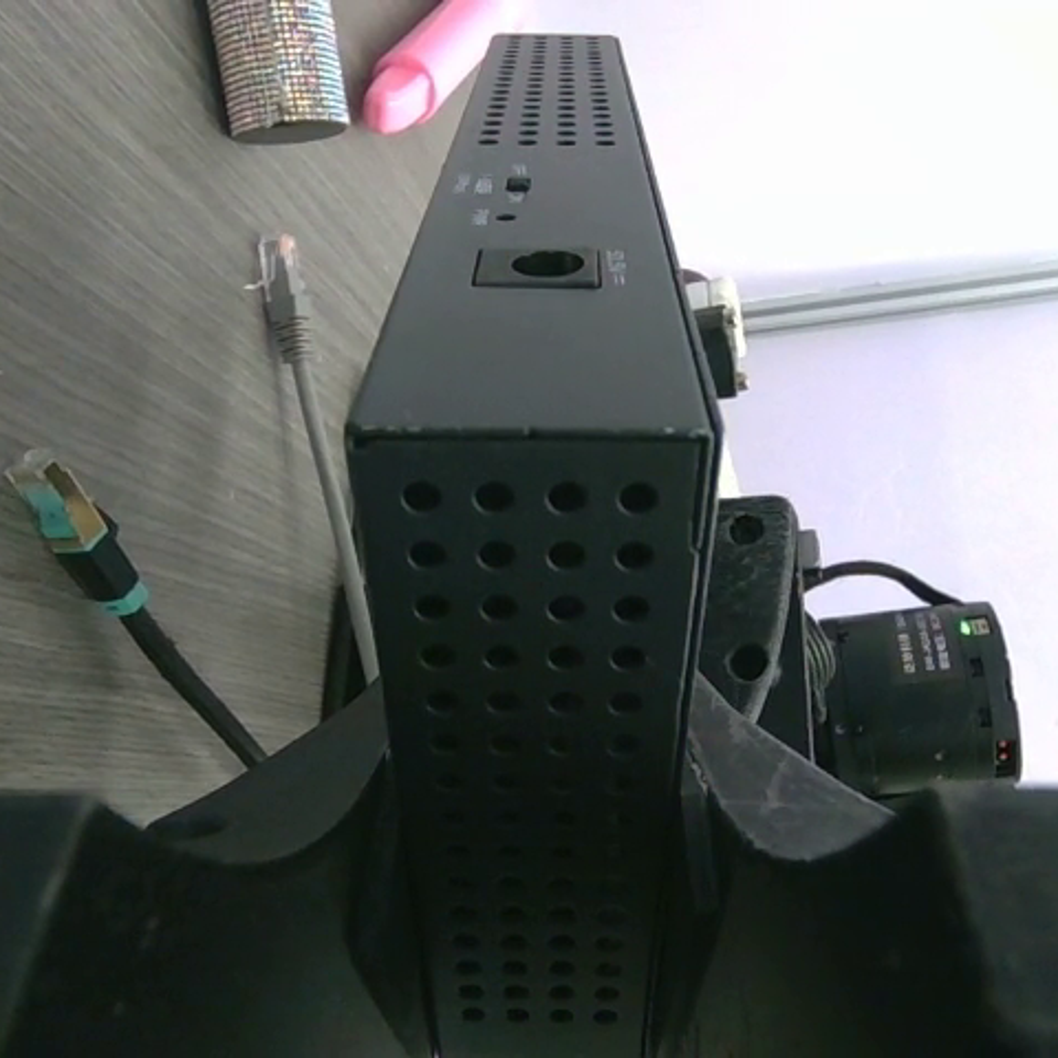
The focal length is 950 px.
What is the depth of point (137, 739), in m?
0.250
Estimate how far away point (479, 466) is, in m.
0.065
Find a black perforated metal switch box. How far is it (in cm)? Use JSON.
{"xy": [534, 419], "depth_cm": 6.5}
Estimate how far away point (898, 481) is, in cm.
95.2
